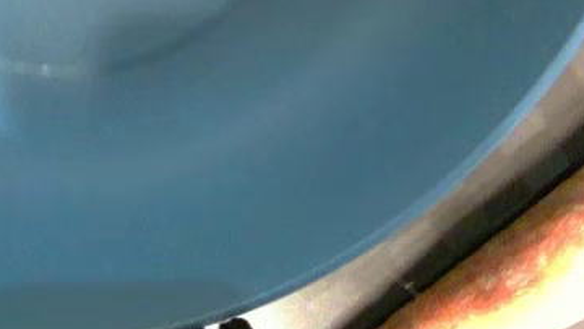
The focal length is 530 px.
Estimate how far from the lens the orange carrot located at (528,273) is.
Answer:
125 mm
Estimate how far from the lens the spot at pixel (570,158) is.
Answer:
146 mm
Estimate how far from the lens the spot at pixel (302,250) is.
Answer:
85 mm
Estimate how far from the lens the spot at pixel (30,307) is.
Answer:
82 mm
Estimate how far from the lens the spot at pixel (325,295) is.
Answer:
139 mm
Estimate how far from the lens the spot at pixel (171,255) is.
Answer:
91 mm
